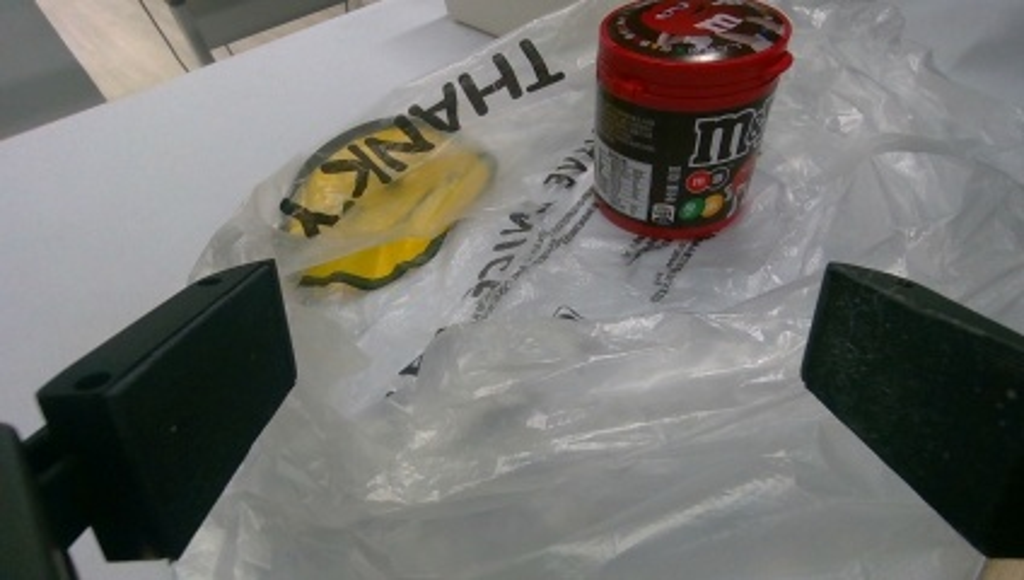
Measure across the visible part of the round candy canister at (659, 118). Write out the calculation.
Real size ≈ 6.0 cm
Edge pixels: (596, 117), (765, 120)
Size in the image = √((765 - 596)² + (120 - 117)²) = 169 px
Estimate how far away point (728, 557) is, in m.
0.13
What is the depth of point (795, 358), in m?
0.12
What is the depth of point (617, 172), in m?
0.21
